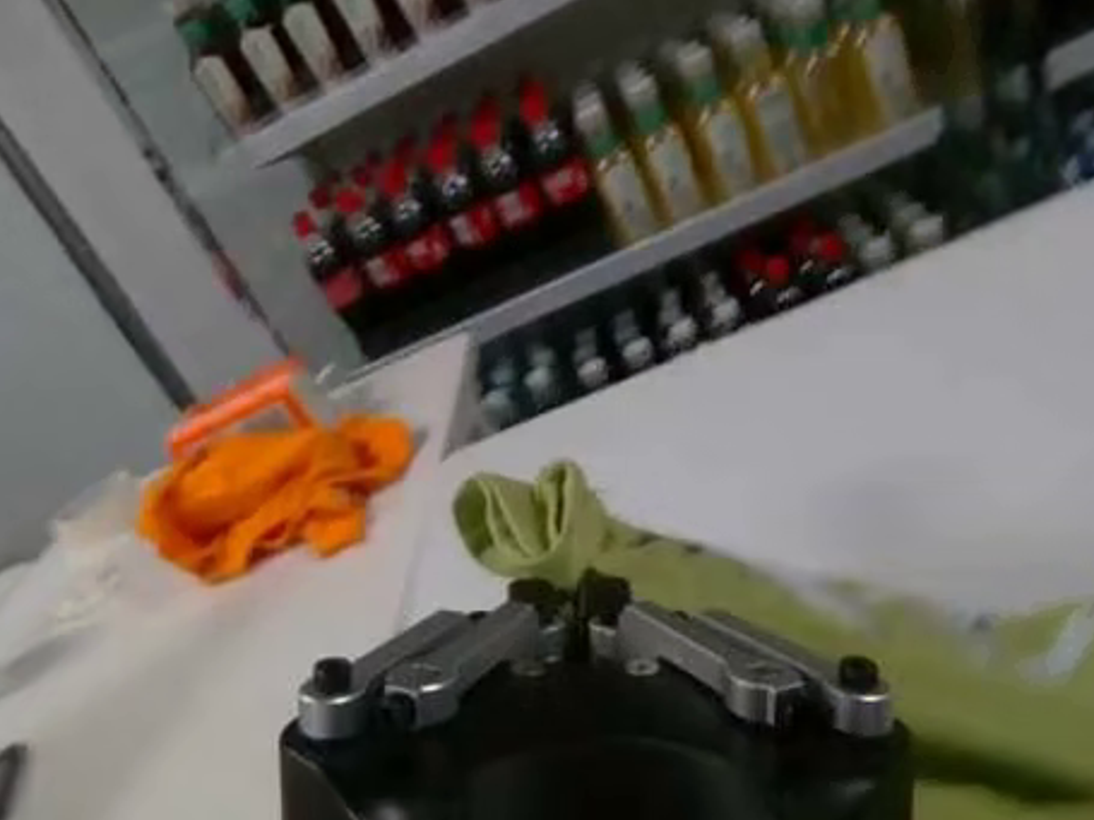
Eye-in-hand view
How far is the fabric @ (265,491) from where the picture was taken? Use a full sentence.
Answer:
Along the camera's viewing axis, the fabric @ (265,491) is 700 millimeters out.
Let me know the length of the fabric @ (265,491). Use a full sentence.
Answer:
Measured end to end, the fabric @ (265,491) is approximately 242 millimeters.
